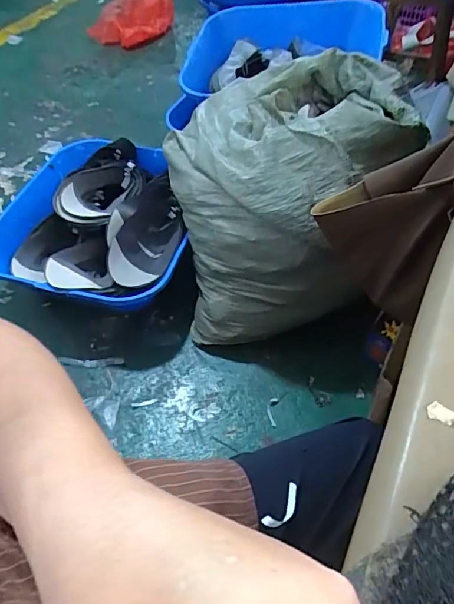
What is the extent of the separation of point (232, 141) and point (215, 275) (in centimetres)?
30.2

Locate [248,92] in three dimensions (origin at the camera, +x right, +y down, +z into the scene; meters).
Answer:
(0.048, -0.469, 1.057)

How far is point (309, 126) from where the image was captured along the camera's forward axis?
859mm

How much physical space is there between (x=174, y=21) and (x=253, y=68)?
701 millimetres

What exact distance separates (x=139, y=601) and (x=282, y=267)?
0.90 metres

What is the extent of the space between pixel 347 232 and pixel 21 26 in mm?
1900

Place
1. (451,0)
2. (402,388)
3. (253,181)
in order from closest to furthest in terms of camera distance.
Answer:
1. (402,388)
2. (253,181)
3. (451,0)

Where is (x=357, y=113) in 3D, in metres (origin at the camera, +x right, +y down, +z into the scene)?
(0.232, -0.334, 0.841)

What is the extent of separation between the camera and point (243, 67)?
1379mm

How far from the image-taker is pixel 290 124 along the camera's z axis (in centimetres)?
87.9

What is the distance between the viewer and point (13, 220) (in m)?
1.38

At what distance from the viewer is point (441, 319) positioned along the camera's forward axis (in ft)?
1.24

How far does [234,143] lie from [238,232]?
17.7cm

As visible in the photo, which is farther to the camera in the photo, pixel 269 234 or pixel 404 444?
pixel 269 234

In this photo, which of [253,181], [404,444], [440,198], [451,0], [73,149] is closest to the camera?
[404,444]

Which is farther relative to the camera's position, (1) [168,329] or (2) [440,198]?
(1) [168,329]

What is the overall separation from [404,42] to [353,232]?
125.3cm

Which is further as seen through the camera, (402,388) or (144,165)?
(144,165)

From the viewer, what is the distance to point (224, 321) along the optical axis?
112.9cm

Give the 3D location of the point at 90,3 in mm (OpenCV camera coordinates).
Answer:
(-543, -1188, 1885)

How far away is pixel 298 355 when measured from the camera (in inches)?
44.71

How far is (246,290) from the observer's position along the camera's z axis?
1066 millimetres

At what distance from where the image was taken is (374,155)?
2.756 feet
